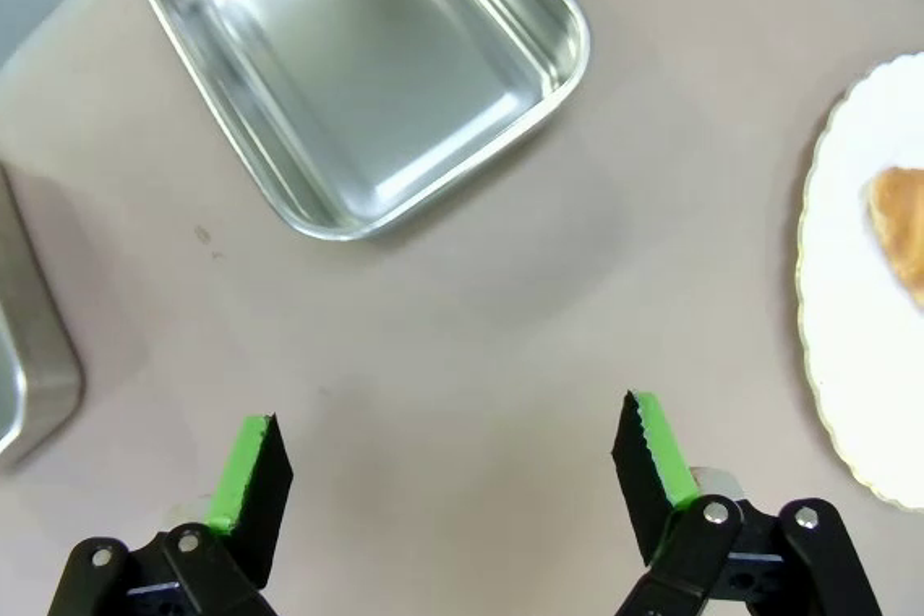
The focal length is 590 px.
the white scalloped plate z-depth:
19.9 cm.
